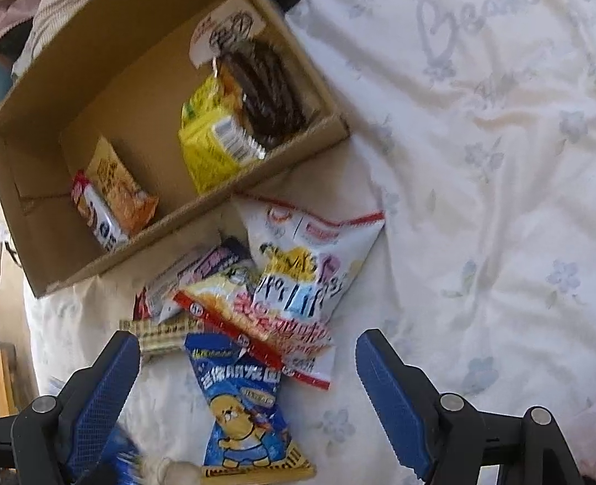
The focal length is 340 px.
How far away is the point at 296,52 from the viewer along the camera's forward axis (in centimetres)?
15.4

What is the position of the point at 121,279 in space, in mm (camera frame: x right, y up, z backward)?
(-172, -36, -299)

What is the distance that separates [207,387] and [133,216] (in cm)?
16.3

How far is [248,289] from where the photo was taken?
0.600 feet

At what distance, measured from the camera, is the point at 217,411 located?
197mm

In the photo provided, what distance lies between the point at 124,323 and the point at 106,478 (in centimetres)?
13.7

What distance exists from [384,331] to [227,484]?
144mm

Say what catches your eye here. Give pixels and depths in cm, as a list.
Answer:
- blue bear-print bag [244,420]: 18.9 cm
- white floral bed cover [509,153]: 17.8 cm

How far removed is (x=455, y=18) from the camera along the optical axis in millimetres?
202

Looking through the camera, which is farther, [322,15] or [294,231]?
[322,15]

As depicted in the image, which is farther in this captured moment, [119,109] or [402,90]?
[119,109]

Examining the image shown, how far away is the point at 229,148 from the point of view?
0.656 feet

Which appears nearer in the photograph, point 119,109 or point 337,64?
point 337,64

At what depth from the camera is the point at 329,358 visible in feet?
0.641

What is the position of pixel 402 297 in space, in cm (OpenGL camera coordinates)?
(6.3, -3.2, -19.5)

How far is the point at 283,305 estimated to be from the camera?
0.576 feet

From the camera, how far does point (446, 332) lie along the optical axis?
0.179m

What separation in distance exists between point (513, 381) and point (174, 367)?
0.247m
